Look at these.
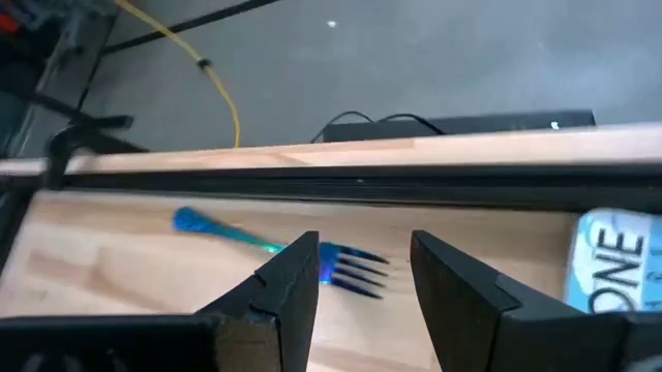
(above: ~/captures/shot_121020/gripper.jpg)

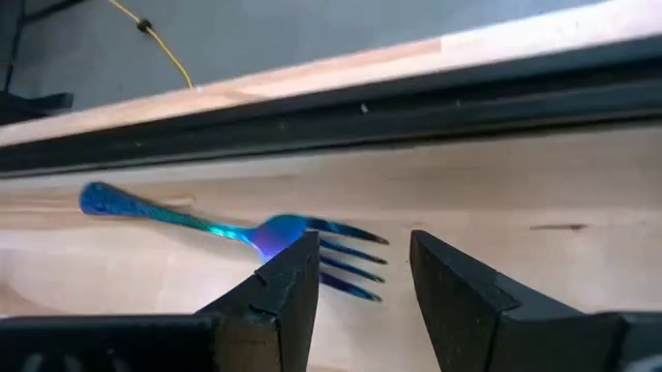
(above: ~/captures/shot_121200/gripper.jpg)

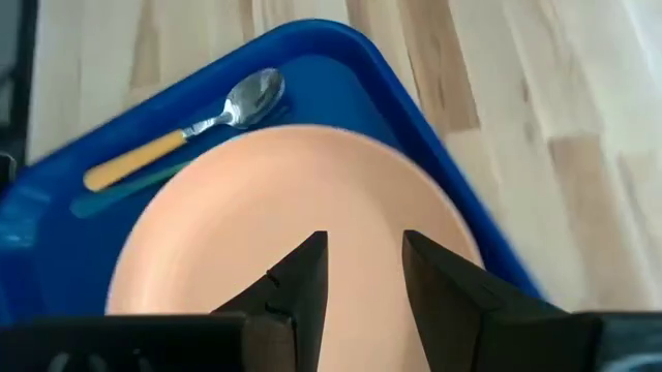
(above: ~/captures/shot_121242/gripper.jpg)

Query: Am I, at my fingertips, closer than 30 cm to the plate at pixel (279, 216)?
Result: yes
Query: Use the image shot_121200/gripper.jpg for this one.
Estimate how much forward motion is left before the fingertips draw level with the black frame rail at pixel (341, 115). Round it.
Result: 3 cm
